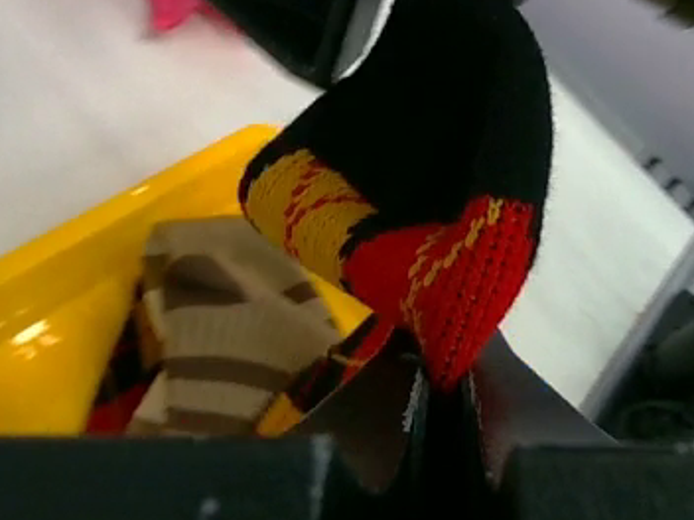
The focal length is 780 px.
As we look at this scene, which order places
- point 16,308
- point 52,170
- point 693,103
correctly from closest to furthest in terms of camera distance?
point 16,308 < point 52,170 < point 693,103

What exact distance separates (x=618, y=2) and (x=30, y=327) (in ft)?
2.067

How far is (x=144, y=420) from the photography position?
35.9 centimetres

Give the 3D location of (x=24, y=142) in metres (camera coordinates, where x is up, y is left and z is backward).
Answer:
(0.065, 0.175, -0.448)

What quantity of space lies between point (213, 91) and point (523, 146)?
0.458 metres

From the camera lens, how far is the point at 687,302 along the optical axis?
61.0 centimetres

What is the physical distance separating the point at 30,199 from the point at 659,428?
41.6 centimetres

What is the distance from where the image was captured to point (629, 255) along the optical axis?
63.0 cm

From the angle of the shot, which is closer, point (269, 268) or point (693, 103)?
point (269, 268)

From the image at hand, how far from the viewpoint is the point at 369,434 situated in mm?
80

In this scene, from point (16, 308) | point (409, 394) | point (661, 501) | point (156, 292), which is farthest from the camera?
point (156, 292)

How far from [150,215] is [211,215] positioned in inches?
2.39

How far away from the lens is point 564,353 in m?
0.540

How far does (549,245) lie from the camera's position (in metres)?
0.591

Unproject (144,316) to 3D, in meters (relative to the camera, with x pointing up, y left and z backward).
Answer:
(-0.027, 0.100, -0.408)

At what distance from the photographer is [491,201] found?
9.3cm

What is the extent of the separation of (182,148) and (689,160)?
549 mm

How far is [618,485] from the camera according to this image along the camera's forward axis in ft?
0.105

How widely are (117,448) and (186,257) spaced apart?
0.360 m

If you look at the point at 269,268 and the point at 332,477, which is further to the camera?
the point at 269,268

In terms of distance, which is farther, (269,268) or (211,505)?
(269,268)

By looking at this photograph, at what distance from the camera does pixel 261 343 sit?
38.0 cm

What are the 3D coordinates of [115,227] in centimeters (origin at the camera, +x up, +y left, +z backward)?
(1.6, 10.7, -38.1)
